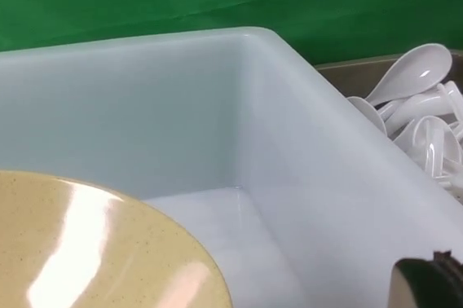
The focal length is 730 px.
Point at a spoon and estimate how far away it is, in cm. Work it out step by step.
Location: (421, 69)
Endpoints: (368, 95), (450, 54)
Apparent size = sqrt((450 - 368)**2 + (95 - 54)**2) = 92 px
Physical size ~ 8.3 cm
Distance = focal length * physical size / apparent size = 730 * 8.3 / 92 = 65.9 cm
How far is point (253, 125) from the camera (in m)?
0.63
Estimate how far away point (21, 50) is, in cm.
63.2
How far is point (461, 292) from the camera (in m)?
0.10
